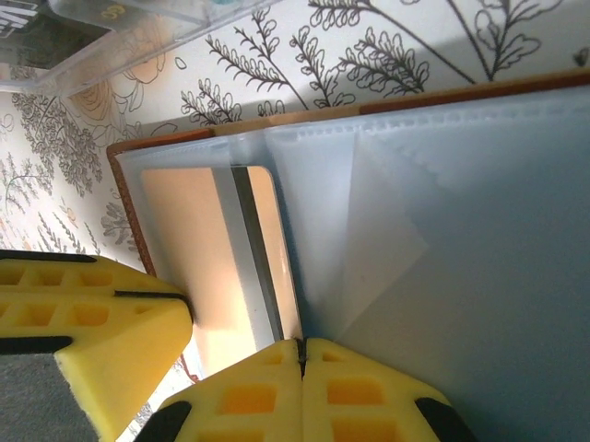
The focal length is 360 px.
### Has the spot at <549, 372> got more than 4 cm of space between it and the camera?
Yes.

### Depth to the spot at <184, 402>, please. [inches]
2.5 in.

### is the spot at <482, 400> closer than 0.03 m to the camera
No.

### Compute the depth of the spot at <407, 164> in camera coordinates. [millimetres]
63 mm.

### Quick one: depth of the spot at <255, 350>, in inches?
4.3 in.

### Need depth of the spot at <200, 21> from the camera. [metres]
0.087 m.

